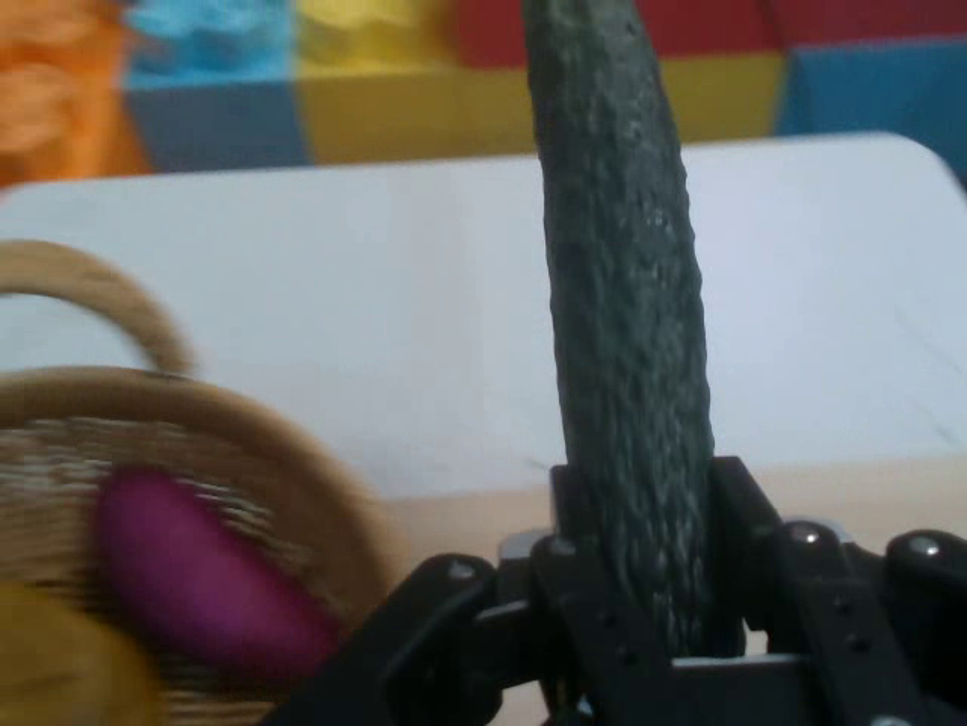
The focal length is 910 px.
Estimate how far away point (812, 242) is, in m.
0.515
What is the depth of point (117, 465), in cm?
36.0
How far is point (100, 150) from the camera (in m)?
0.751
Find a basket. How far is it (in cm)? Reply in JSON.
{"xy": [227, 440], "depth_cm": 35.0}
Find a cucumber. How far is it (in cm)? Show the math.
Position in the image: (623, 347)
Edge pixels: (554, 332), (703, 319)
Size in pixels = √((703 − 554)² + (332 − 319)²) = 150 px
Real size ≈ 2.7 cm
Depth = focal length × real size ÷ size in pixels = 910 × 2.7 ÷ 150 = 16.4 cm
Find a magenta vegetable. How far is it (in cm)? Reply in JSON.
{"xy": [195, 566], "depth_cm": 32.6}
